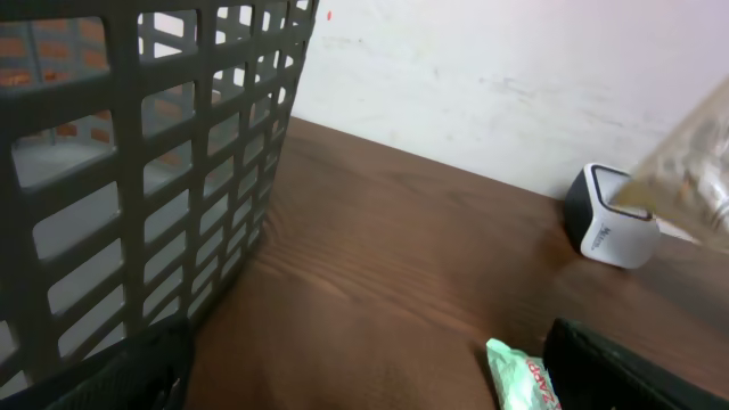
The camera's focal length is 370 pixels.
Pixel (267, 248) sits 35.3 cm from the camera.
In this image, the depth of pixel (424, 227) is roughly 44.4 cm.
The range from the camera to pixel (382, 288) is 34.5 cm.
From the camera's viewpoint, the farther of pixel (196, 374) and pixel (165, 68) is pixel (196, 374).
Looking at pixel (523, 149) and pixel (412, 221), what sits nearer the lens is pixel (412, 221).
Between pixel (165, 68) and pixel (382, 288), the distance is 27.4 cm.
